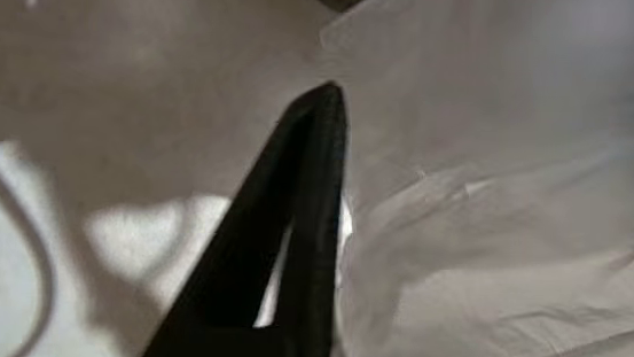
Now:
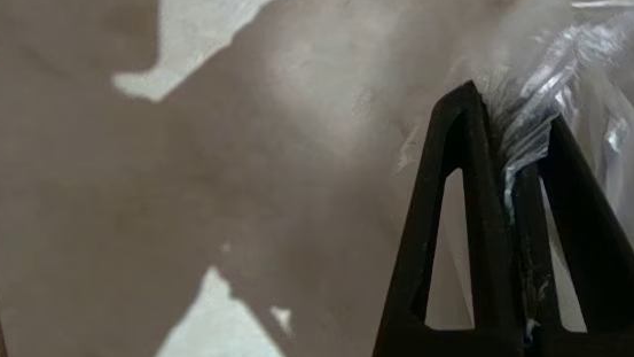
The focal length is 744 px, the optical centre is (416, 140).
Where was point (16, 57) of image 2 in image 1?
out of view
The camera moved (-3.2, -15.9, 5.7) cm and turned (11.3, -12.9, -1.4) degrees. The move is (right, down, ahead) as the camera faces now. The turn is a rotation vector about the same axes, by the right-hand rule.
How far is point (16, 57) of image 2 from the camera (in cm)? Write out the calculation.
Match in image 1: out of view, so can't triangulate
Depth ~ 28.8 cm
